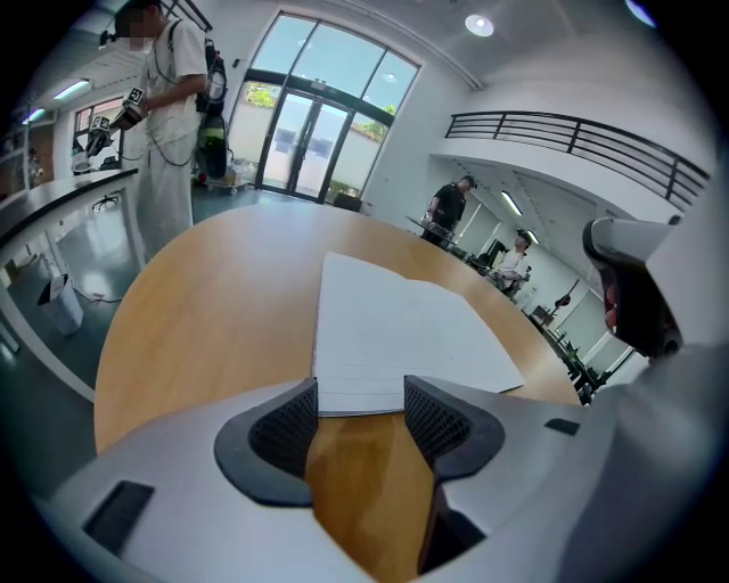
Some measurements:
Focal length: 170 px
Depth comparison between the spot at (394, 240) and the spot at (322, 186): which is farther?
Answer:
The spot at (322, 186)
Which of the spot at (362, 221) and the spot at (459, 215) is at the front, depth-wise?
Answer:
The spot at (362, 221)
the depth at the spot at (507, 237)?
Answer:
17.3 feet
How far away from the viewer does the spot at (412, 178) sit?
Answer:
11.9 feet
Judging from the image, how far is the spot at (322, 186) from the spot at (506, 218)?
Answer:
20.2 feet
